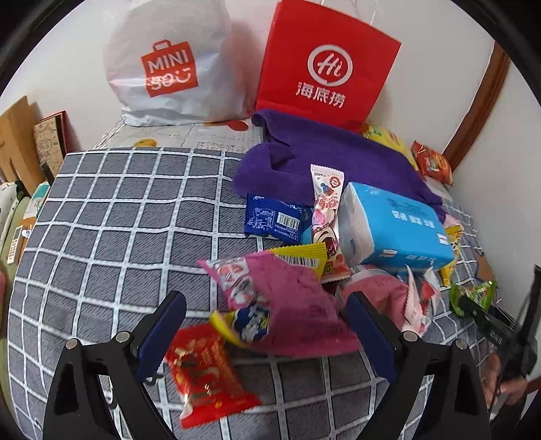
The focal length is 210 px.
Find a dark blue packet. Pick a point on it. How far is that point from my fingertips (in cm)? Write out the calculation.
Where the fingertips would meet: at (266, 289), depth ≈ 13.1 cm
Dark blue packet: at (274, 218), depth ≈ 20.1 cm
Ahead = object depth - fingertip depth = 20.1 - 13.1 = 7.0 cm
Right of the fingertips ≈ 0.8 cm
Down from the fingertips ≈ -5.1 cm
Distance = √(ahead² + right² + down²) = √(7.0² + 0.8² + (-5.1)²) = 8.7 cm
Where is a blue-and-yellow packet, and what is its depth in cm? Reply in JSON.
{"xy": [246, 325], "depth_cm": 11.4}
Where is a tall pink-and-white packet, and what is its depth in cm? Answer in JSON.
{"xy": [326, 202], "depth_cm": 19.8}
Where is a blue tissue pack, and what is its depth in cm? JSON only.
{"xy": [395, 226], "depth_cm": 17.3}
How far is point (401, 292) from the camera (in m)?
0.137
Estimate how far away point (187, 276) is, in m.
0.164
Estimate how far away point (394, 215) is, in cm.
18.1
